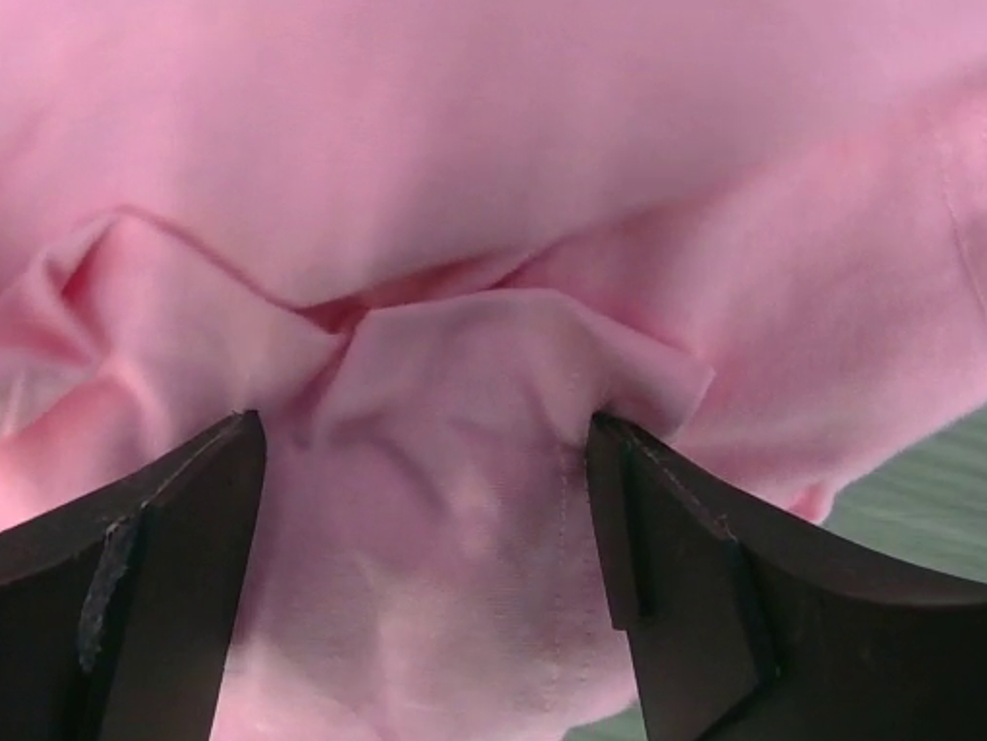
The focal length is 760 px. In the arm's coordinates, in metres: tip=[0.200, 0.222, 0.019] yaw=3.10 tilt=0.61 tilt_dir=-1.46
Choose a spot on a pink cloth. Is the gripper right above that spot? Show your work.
Pink cloth: pixel (417, 175)
Going straight down, the gripper lands at: (424, 440)
Gap right in the image ~ -0.002 m
Gap up in the image ~ 0.050 m
Image right, in the arm's axes = (cos(yaw), sin(yaw)) = (cos(3.10), sin(3.10)) = (-0.999, 0.042)
Image up, in the arm's axes = (-sin(yaw), cos(yaw)) = (-0.042, -0.999)
Move = gap right * image right + gap up * image up = -0.002 * (-0.999, 0.042) + 0.050 * (-0.042, -0.999) = (0.000, -0.050) m
New position = tip + move = (0.200, 0.222) + (0.000, -0.050) = (0.200, 0.172) m
Distance to move = sqrt(0.000**2 + (-0.050)**2) = 0.050 m
Lined up (within 0.02 m)? 0.050 >= 0.02, so no
